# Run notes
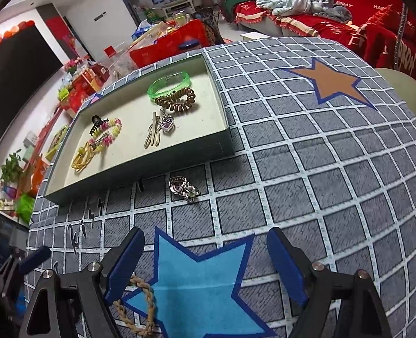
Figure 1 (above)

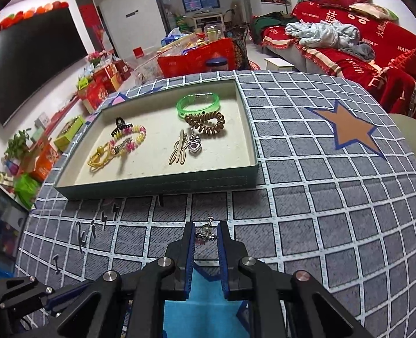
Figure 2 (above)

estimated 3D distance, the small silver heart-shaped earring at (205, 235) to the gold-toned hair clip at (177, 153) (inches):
4.5
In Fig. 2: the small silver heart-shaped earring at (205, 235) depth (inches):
6.3
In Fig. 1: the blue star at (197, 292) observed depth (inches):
4.5
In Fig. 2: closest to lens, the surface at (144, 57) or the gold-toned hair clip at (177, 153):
gold-toned hair clip at (177, 153)
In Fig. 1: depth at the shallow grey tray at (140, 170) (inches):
6.9
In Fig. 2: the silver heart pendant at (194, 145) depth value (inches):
9.1
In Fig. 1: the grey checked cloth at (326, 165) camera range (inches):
5.6
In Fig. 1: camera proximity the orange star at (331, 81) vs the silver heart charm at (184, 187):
silver heart charm
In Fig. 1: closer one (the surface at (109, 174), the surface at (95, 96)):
surface at (109, 174)
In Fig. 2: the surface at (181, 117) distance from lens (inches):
11.4
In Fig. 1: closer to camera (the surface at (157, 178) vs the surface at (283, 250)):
surface at (283, 250)
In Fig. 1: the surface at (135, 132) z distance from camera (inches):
9.3
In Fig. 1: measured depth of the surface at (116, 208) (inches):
7.0
